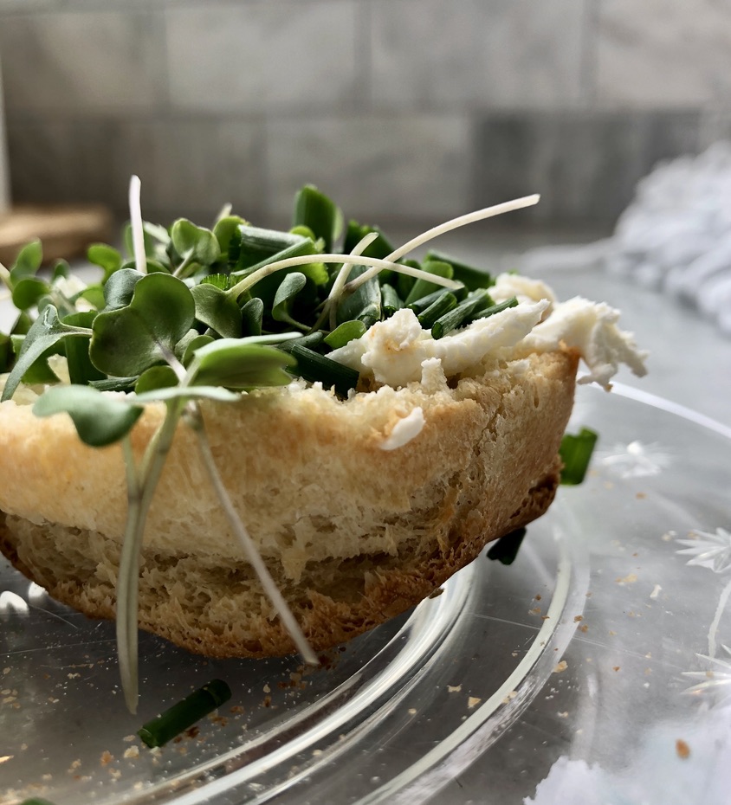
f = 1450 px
Query: Which one is deeper in the image, the spot at pixel [564, 349] or the green sprout leaf located at [90, 413]?
Result: spot at pixel [564, 349]
Query: How far away from the viewer does the white sprout stem located at [132, 546] sit in inches? Leave out the unit.
Result: 5.3
Query: Could you estimate how far the green chive piece located at [184, 713] is from the camera in inches? Leave out the unit.
Result: 5.8
